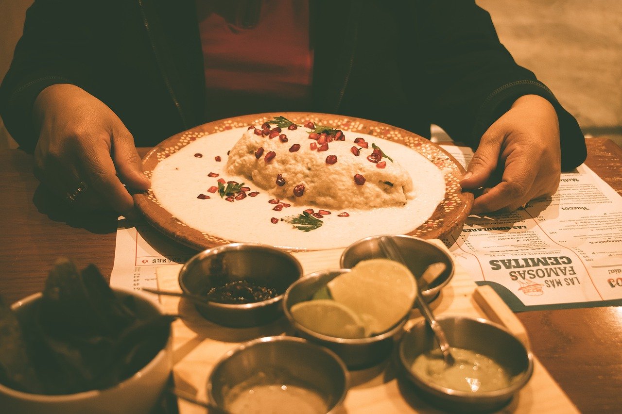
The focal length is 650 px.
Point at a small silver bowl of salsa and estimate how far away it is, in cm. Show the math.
Location: (472, 365)
Edge pixels: (397, 356), (532, 372)
Apparent span = sqrt((532 - 397)**2 + (372 - 356)**2) = 136 px
Real span ~ 7.6 cm
Distance from the camera = focal length * real span / apparent span = 650 * 7.6 / 136 = 36.3 cm
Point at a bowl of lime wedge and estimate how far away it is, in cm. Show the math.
Location: (353, 309)
Edge pixels: (286, 317), (413, 301)
Apparent span = sqrt((413 - 286)**2 + (317 - 301)**2) = 128 px
Real span ~ 7.3 cm
Distance from the camera = focal length * real span / apparent span = 650 * 7.3 / 128 = 37.1 cm
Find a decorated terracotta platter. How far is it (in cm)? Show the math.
Location: (301, 182)
Edge pixels: (137, 194), (470, 194)
Apparent span = 470 - 137 = 333 px
Real span ~ 32.4 cm
Distance from the camera = focal length * real span / apparent span = 650 * 32.4 / 333 = 63.2 cm
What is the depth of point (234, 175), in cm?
67.8
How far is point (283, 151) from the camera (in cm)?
66.2
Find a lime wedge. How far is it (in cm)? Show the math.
Location: (376, 292)
Edge pixels: (328, 287), (415, 297)
Apparent span = sqrt((415 - 328)**2 + (297 - 287)**2) = 88 px
Real span ~ 5.1 cm
Distance from the camera = focal length * real span / apparent span = 650 * 5.1 / 88 = 37.7 cm
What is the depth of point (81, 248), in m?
0.56
